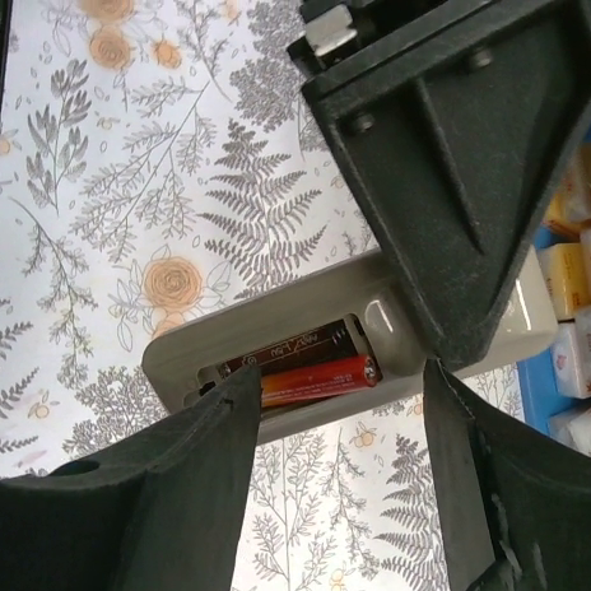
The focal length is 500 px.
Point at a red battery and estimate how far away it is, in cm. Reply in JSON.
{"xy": [341, 376], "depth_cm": 15.0}
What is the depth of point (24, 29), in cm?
33.5
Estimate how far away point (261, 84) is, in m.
0.400
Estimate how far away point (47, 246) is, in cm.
32.8
